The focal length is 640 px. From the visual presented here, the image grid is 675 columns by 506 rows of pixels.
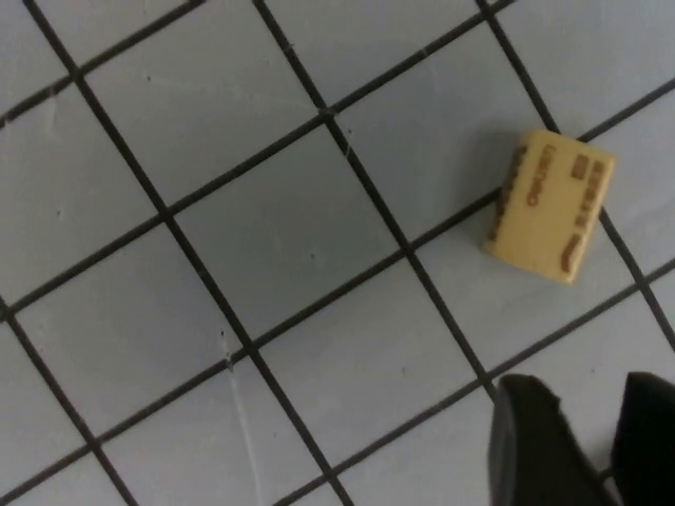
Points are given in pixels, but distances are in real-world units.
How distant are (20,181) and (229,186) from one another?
0.050 metres

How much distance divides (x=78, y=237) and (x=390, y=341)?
3.25 inches

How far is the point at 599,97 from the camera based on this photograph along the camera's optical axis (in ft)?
0.563

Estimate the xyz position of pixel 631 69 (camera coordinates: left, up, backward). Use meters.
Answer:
(-0.079, 0.053, -0.172)

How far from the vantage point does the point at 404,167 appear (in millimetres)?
174

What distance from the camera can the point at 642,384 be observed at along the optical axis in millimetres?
108

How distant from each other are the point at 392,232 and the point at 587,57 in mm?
70

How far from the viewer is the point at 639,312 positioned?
6.91 inches

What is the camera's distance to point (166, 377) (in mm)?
164

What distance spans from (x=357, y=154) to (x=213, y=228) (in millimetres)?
42

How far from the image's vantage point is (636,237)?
0.174 m

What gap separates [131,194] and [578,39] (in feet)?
0.407

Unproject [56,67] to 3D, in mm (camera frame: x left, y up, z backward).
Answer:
(67, 49, -157)

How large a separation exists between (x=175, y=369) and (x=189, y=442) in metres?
0.019

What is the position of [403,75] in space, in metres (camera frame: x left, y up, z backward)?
(-0.018, 0.050, -0.167)

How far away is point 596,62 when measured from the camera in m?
0.173

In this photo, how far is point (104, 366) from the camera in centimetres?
16.3

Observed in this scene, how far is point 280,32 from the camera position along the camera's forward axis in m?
0.163
